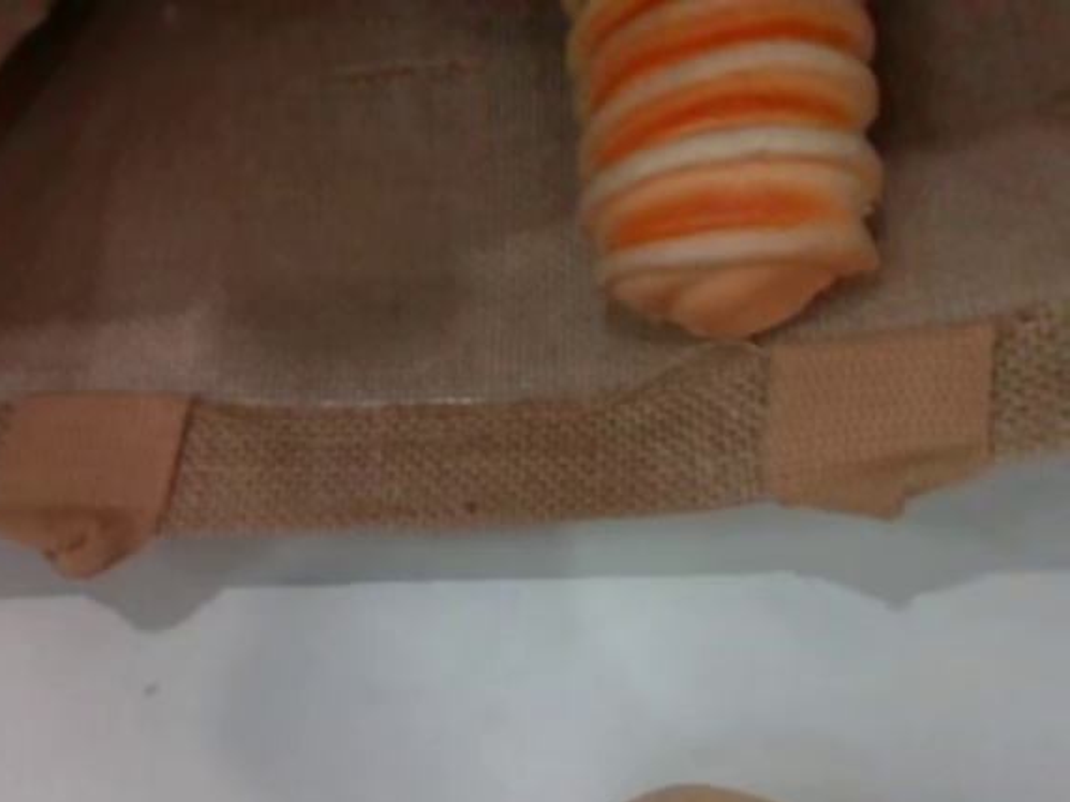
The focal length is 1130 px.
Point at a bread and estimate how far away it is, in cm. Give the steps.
Position in the image: (731, 169)
Edge pixels: (579, 173), (877, 157)
Span in the image = sqrt((877 - 579)**2 + (173 - 157)**2) = 298 px
Actual span ~ 5.8 cm
Depth = focal length * actual span / span in the image = 1130 * 5.8 / 298 = 22.0 cm
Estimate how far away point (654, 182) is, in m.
0.219
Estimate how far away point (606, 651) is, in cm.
23.5
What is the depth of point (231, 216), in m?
0.281
